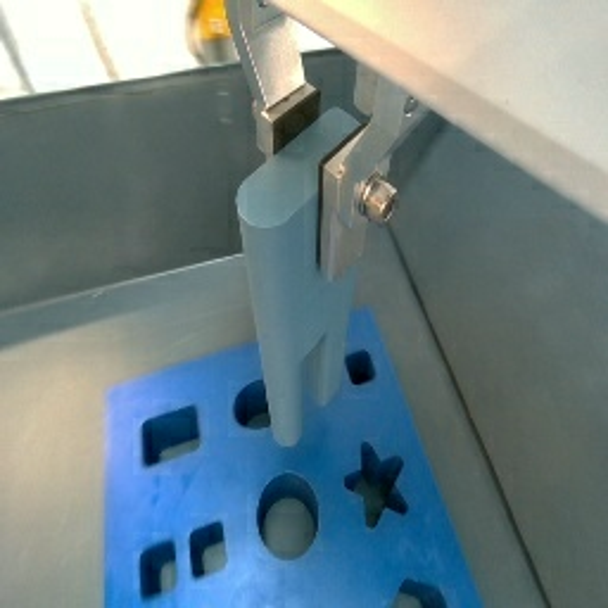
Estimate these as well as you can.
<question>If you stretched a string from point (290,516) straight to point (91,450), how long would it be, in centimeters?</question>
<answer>18.0 centimeters</answer>
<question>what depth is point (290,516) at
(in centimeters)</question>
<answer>29.4 centimeters</answer>
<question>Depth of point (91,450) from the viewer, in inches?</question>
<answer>12.7 inches</answer>
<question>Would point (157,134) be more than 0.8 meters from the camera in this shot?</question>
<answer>no</answer>
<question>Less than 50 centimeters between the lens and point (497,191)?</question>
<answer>yes</answer>
